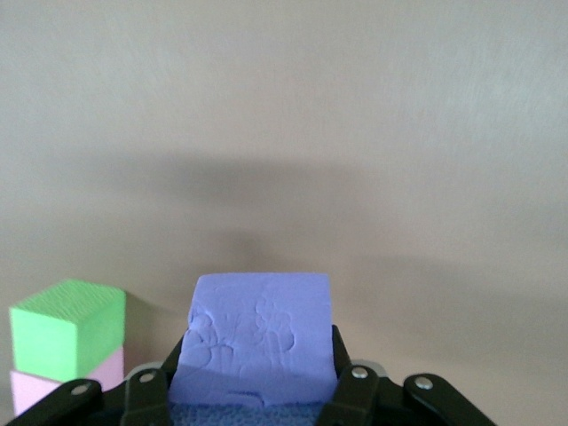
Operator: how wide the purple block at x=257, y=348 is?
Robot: 52 millimetres or so.
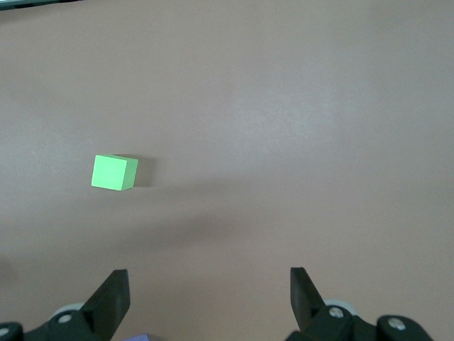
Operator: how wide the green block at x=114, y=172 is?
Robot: 78 millimetres or so.
